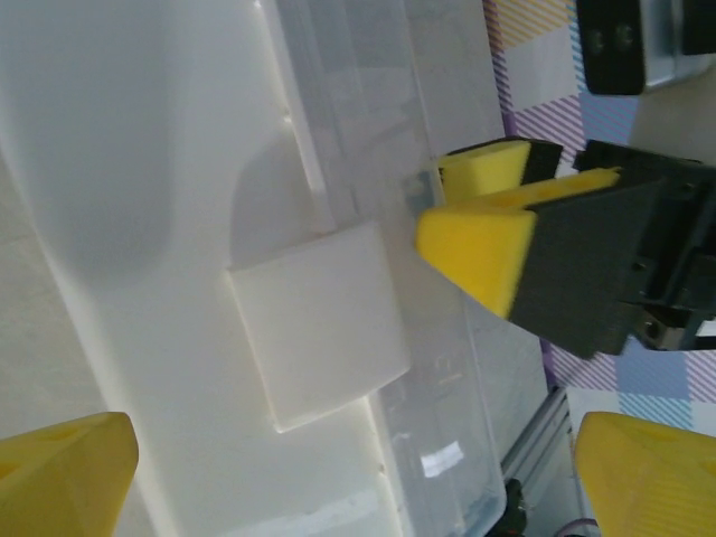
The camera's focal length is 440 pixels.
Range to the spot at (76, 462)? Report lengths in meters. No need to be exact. about 0.07 m
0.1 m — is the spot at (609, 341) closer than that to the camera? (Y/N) N
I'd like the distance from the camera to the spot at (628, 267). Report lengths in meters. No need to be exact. about 0.13 m
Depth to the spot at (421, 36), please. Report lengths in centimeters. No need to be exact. about 45 cm
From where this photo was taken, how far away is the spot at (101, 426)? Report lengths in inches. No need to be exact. about 3 in
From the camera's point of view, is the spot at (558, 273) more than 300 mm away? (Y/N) N
